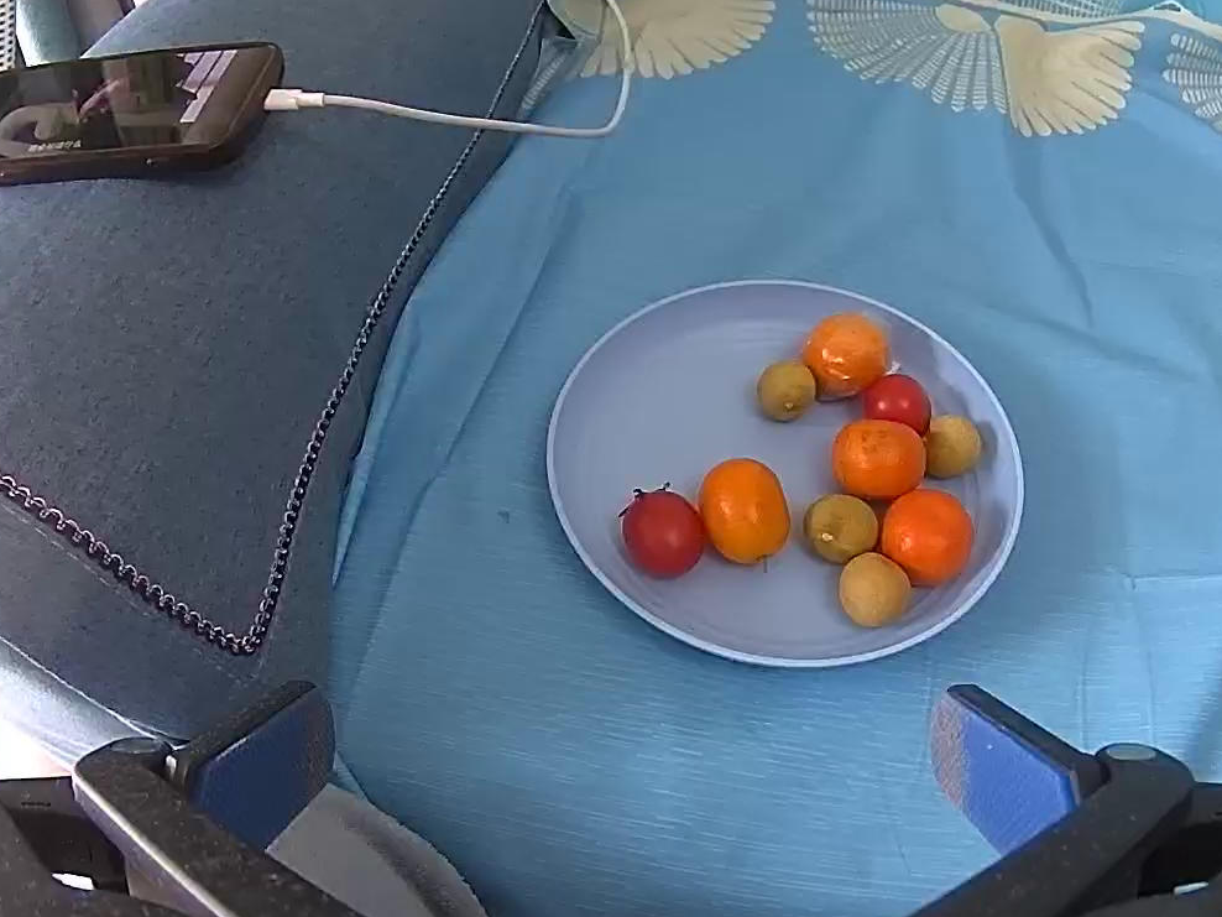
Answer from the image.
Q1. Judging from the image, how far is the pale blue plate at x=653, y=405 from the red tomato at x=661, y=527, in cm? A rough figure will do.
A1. Going straight from the pale blue plate at x=653, y=405 to the red tomato at x=661, y=527 covers 7 centimetres.

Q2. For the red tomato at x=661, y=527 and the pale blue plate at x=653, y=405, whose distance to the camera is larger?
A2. Of the red tomato at x=661, y=527 and the pale blue plate at x=653, y=405, the one with the larger depth is the pale blue plate.

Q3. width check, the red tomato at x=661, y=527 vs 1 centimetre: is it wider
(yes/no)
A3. Yes.

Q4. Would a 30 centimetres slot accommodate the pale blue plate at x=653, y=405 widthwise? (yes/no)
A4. Yes.

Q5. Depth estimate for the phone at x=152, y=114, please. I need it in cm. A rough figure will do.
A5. The phone at x=152, y=114 is at a depth of 30 centimetres.

